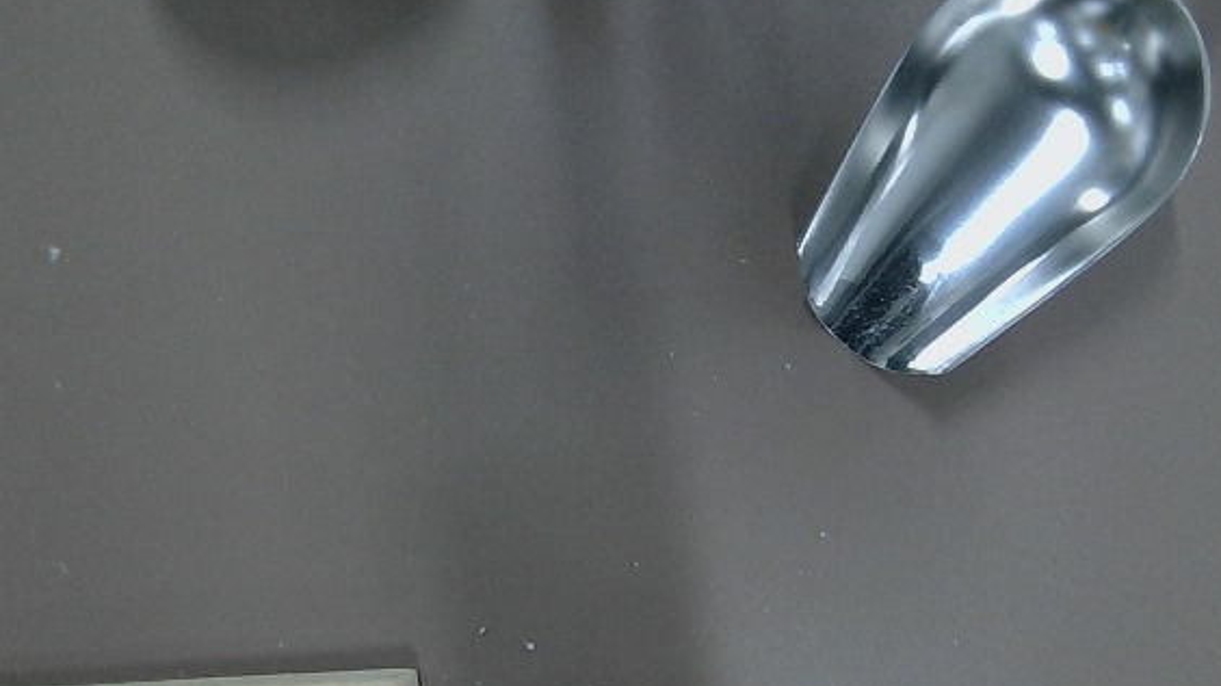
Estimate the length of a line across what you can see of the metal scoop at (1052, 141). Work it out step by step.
Physical size ≈ 9.6 cm
Edge pixels: (912, 46), (1154, 211)
Size in the image = sqrt((1154 - 912)^2 + (211 - 46)^2) = 293 px
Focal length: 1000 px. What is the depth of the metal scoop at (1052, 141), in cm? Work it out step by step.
Distance from the camera = focal length * physical size / size in the image = 1000 * 9.6 / 293 = 32.8 cm
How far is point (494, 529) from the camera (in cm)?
38.4
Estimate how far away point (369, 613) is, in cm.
38.9
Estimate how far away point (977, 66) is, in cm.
33.8
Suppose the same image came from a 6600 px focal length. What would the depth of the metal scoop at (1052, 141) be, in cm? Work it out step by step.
Distance from the camera = focal length * physical size / size in the image = 6600 * 9.6 / 293 = 216.2 cm
